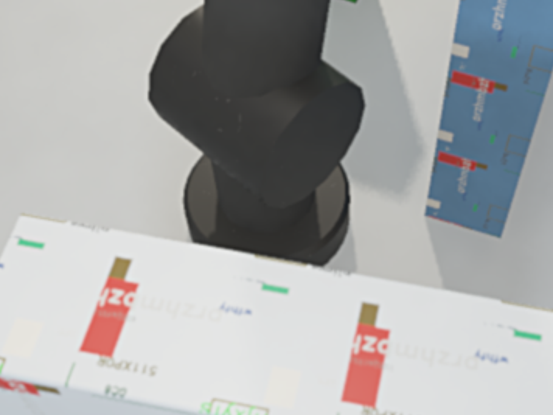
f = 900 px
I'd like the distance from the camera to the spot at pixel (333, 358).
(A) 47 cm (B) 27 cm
(B)
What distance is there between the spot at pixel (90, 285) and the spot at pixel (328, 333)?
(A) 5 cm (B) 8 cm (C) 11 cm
(B)
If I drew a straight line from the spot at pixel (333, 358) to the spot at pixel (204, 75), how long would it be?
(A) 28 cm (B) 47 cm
(A)
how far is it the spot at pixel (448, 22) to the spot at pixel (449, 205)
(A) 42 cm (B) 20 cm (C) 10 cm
(B)
